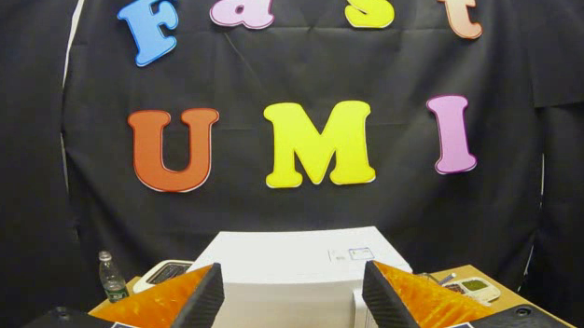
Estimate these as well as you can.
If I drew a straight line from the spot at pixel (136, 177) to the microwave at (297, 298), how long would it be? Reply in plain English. The estimated distance from the microwave at (297, 298) to the spot at pixel (136, 177) is 72.7 cm.
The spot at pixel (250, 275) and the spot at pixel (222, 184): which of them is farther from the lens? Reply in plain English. Seen from the camera, of the spot at pixel (250, 275) and the spot at pixel (222, 184) the further one is the spot at pixel (222, 184).
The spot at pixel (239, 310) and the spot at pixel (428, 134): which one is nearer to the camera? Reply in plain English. Of the spot at pixel (239, 310) and the spot at pixel (428, 134), the camera is closer to the spot at pixel (239, 310).
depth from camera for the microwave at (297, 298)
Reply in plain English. The z-distance from the camera to the microwave at (297, 298) is 46.9 cm.
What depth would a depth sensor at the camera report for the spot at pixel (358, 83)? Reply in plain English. The spot at pixel (358, 83) lies at roughly 94.8 cm from the camera.
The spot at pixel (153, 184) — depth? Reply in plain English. Judging by eye, the spot at pixel (153, 184) is 91.6 cm from the camera.
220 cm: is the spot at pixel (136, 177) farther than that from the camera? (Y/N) N
